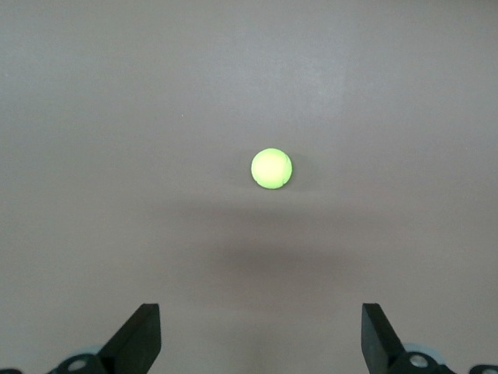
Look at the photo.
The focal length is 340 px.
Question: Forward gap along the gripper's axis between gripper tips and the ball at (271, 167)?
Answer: 38.2 centimeters along the approach axis.

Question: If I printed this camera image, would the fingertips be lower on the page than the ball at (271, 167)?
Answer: Yes.

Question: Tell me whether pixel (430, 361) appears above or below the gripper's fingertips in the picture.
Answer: In the picture, pixel (430, 361) is below the gripper's fingertips.

